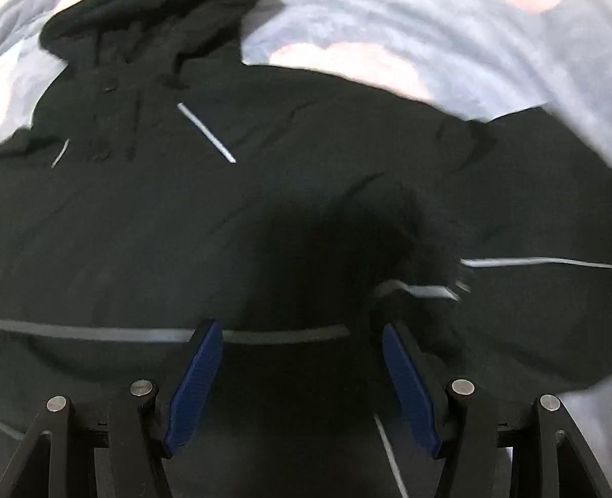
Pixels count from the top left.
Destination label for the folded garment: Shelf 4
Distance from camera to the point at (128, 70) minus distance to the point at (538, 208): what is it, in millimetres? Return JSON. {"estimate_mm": 43}
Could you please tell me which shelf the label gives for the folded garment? Shelf 4
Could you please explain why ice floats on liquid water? Ice floats because it is less dense than liquid water.
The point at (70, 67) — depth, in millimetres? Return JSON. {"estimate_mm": 229}
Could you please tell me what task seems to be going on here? A robot or hand-held gripper seems to be handling or folding a dark garment laid out flat.
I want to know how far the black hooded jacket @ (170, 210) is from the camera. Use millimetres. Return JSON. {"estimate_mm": 194}
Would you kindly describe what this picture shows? A dark jacket with thin pale reflective stripes lies on a soft, light patterned fabric, with two black gripper fingers with blue pads in the foreground.
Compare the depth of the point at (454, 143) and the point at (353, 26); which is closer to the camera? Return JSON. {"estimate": "point at (454, 143)"}
